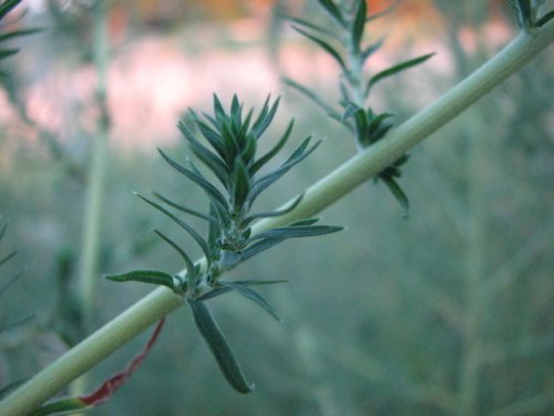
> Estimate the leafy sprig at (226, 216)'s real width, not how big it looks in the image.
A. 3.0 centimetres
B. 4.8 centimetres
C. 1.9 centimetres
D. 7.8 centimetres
A
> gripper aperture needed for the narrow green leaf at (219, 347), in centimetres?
0.3 centimetres.
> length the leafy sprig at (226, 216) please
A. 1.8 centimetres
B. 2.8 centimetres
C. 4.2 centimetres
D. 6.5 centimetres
C
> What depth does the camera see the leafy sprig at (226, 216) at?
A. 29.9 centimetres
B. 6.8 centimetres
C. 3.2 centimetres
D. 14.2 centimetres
D
